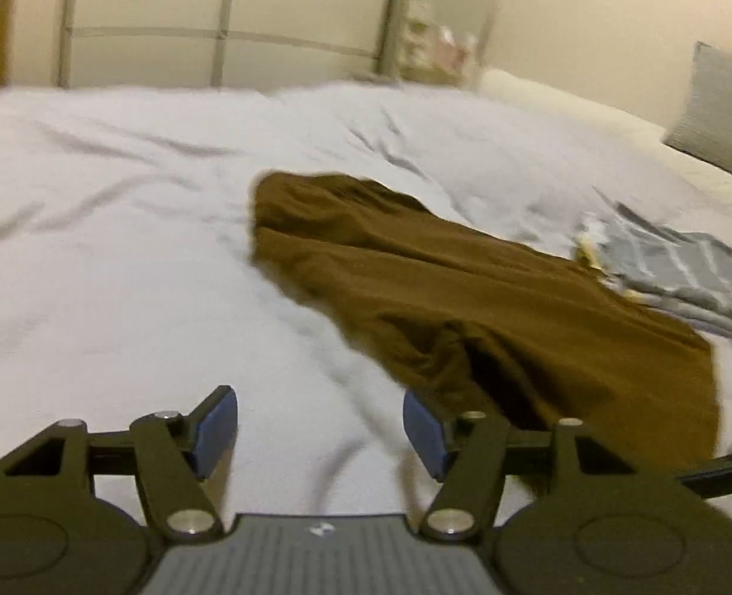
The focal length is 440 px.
- the spot at x=372, y=61 depth value: 2.8 m
- range to the folded grey striped garment at x=686, y=272: 0.4 m
- the spot at x=82, y=75 depth value: 1.9 m
- the spot at x=121, y=49 z-depth: 1.9 m
- which nearer the brown garment at x=479, y=302 vs the spot at x=444, y=502: the spot at x=444, y=502
- depth of the spot at x=372, y=51: 2.8 m
- distance the brown garment at x=479, y=302 to the spot at x=444, y=502: 0.2 m
